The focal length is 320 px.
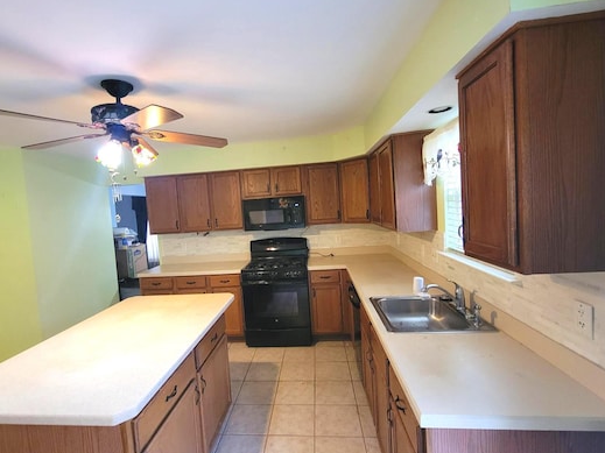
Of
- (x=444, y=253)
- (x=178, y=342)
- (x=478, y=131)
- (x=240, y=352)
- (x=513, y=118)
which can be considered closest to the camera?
(x=513, y=118)

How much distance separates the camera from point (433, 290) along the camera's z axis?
7.66 feet

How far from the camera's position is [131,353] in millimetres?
1449

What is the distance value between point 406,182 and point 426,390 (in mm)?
1711

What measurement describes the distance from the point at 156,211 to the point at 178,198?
0.33 metres

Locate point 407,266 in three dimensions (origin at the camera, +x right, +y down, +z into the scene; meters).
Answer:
(1.00, 0.39, 3.15)

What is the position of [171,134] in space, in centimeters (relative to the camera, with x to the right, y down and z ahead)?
(-83, -58, 193)

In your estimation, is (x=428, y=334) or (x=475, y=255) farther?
(x=428, y=334)

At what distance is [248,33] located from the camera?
1.42 m

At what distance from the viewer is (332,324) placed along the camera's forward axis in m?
3.56

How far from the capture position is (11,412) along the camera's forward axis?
1008 millimetres

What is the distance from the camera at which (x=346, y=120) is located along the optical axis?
10.1ft

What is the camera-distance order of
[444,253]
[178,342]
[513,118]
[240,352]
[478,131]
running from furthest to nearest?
[240,352]
[444,253]
[178,342]
[478,131]
[513,118]

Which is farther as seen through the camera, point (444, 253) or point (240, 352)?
point (240, 352)

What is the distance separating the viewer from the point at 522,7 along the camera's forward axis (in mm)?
933

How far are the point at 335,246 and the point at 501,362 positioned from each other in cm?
278

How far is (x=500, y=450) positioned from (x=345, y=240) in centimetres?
306

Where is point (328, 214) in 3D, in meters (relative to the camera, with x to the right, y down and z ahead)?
(0.29, -0.14, 3.81)

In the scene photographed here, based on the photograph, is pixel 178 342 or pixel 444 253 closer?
pixel 178 342

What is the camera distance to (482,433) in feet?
3.45

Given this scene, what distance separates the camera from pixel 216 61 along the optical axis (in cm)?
164

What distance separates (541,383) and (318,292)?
2456 millimetres

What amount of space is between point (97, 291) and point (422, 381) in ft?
14.1
